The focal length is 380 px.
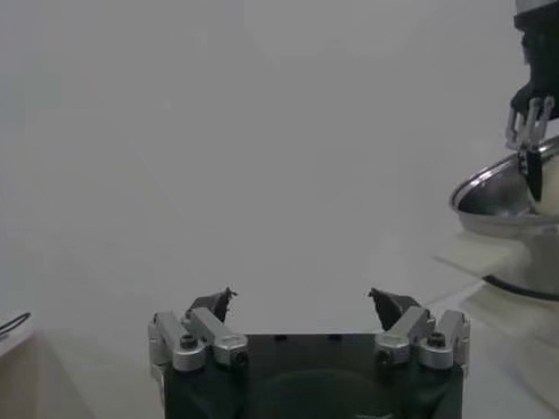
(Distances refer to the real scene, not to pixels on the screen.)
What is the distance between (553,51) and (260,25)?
1.329 feet

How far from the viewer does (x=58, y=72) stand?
1.934 ft

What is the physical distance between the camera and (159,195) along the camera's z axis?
2.055 ft

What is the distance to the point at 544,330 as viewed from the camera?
0.301 metres

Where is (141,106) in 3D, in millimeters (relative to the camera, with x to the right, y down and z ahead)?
(-222, -166, 603)

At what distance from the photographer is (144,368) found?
2.216 ft

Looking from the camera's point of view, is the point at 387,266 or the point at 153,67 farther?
the point at 387,266

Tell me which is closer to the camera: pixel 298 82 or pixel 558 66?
pixel 558 66

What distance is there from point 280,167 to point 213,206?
0.428ft

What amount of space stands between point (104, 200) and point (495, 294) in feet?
1.887

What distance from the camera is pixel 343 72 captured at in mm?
609

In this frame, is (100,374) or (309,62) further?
(100,374)

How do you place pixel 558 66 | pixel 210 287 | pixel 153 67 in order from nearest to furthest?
pixel 558 66
pixel 153 67
pixel 210 287

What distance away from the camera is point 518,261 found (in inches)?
11.53

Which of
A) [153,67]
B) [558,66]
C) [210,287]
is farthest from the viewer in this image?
[210,287]

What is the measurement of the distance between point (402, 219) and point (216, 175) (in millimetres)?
328

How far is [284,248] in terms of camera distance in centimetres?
65.1

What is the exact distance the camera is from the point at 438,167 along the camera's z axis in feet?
2.103

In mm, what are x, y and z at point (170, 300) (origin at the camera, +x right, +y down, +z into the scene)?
(-192, 159, 657)

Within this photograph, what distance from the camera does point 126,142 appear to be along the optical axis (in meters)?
0.611

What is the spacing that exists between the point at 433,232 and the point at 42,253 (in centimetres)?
67.6

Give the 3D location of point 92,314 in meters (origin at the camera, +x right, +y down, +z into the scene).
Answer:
(-0.329, 0.185, 0.656)

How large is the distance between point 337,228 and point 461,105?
0.963 feet
